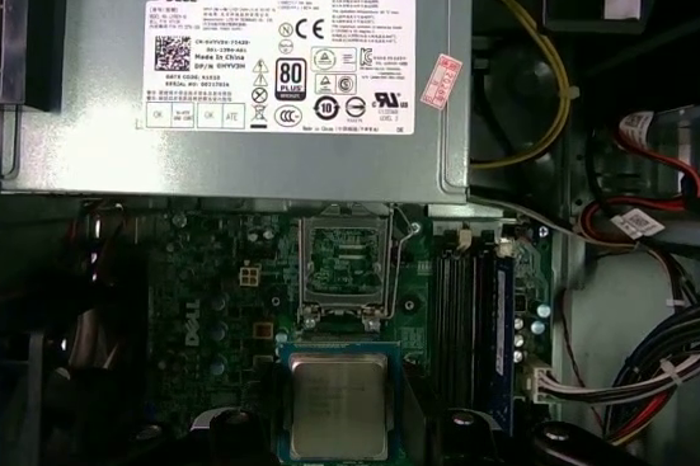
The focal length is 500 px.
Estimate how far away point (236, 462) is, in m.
0.089
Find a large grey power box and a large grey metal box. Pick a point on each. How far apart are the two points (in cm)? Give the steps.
Large grey power box: pixel (250, 60), depth ≈ 14.4 cm
Large grey metal box: pixel (92, 145), depth ≈ 14.3 cm
Gap in the image plane ≈ 5.2 cm
Depth gap = 14.4 − 14.3 = 0.1 cm
Straight-line distance = √(gap in the image plane² + depth gap²) = √(5.2² + 0.1²) = 5.2 cm
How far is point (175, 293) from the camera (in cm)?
28.4
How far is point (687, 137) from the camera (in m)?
0.221
